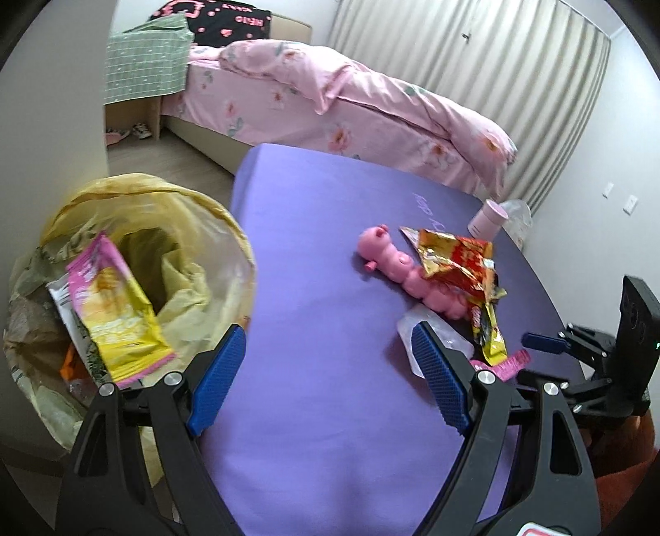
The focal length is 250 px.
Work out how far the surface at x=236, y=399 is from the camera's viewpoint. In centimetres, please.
14.1 centimetres

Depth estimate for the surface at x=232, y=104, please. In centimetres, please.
93.1 centimetres

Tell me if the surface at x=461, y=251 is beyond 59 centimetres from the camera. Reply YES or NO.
NO

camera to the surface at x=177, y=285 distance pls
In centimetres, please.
17.3 centimetres

